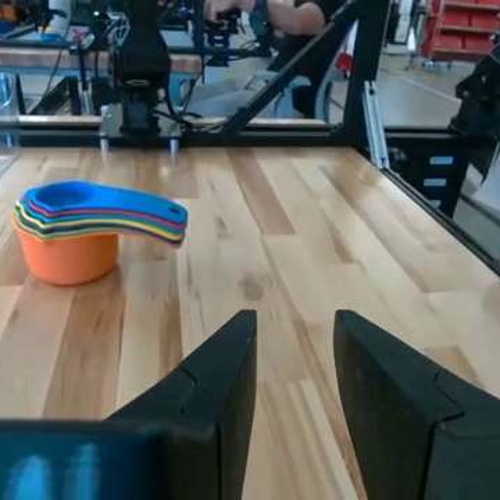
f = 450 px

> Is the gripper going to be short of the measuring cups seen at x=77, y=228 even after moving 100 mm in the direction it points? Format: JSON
{"estimate": true}
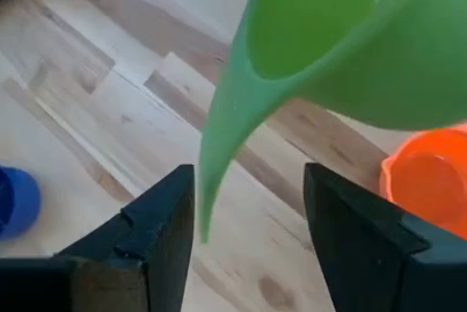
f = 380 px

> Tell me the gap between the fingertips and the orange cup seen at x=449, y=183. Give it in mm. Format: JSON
{"estimate_mm": 269}
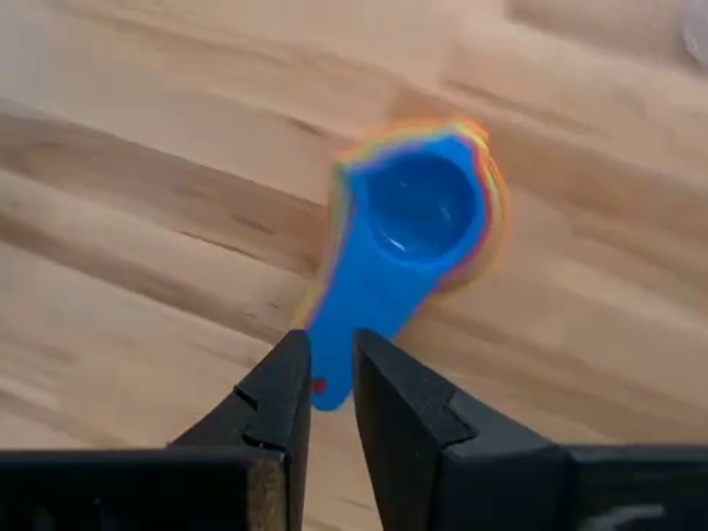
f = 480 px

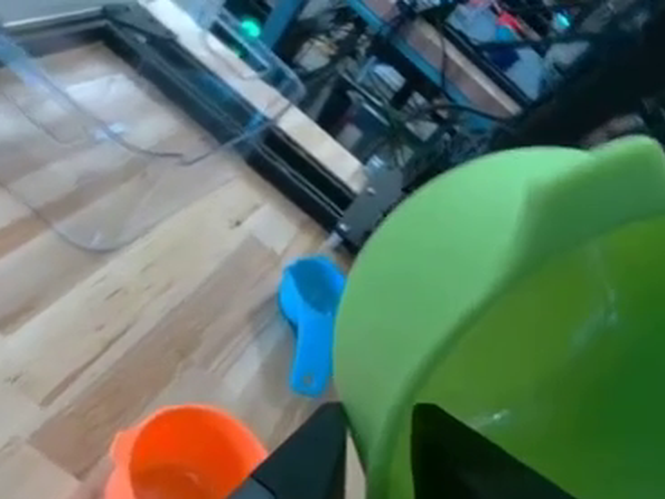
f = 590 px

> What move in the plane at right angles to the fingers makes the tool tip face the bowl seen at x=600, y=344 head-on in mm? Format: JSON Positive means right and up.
{"right_mm": 53, "up_mm": 5}
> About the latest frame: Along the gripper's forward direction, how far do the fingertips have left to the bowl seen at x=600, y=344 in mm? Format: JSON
{"estimate_mm": 32}
